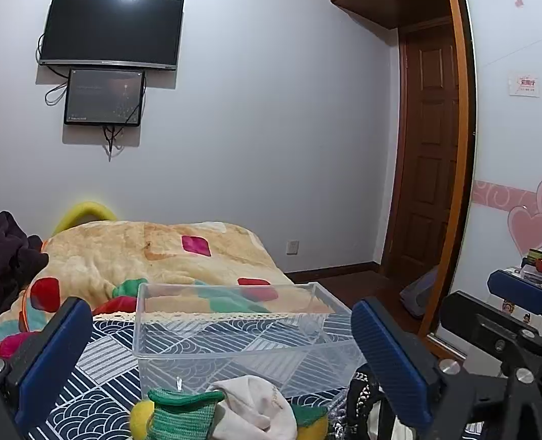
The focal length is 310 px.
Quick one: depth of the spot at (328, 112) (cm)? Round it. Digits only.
202

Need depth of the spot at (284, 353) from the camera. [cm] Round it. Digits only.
28

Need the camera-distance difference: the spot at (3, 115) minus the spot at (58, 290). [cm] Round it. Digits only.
49

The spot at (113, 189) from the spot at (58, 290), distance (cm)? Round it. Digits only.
101

